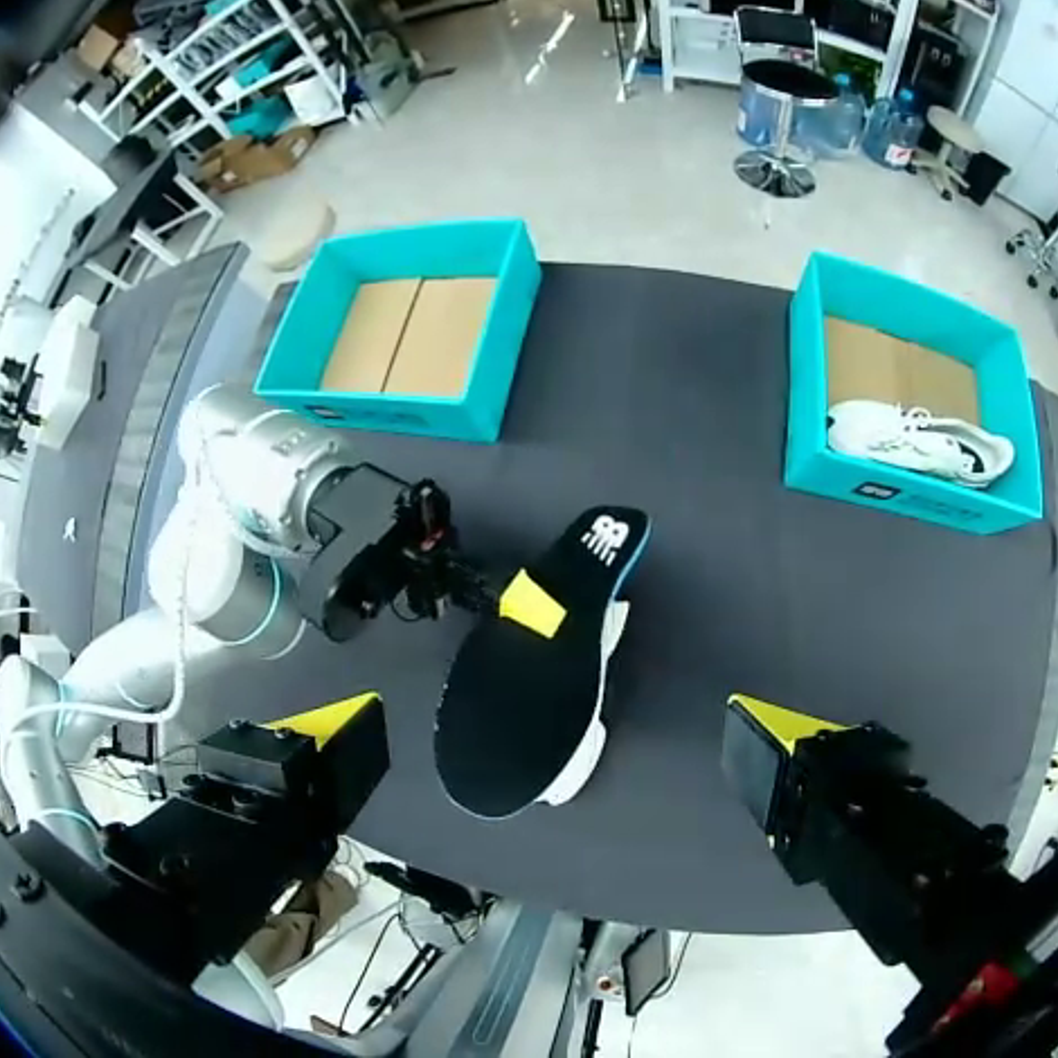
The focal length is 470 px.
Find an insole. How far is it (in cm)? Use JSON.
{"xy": [512, 732], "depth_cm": 23.8}
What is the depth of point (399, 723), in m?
0.613
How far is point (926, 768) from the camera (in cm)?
46.9
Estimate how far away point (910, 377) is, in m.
0.554
